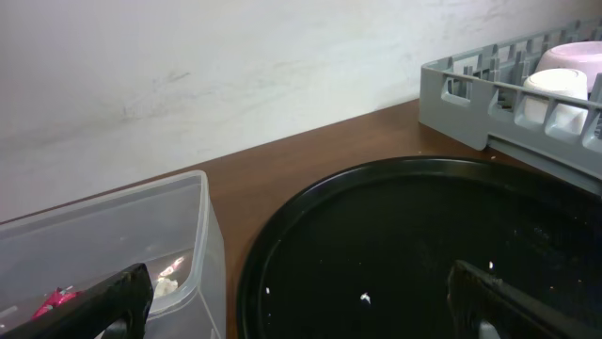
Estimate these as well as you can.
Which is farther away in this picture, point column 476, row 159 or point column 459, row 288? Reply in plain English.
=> Point column 476, row 159 lies farther out.
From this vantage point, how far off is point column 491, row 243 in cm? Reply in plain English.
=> 30.0 centimeters or so.
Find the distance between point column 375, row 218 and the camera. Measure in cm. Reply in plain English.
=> The camera is 36.6 centimeters from point column 375, row 218.
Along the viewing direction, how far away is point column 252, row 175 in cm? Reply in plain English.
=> Looks like 53.1 centimeters.
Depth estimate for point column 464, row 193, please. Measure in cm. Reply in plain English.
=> About 37.2 centimeters.
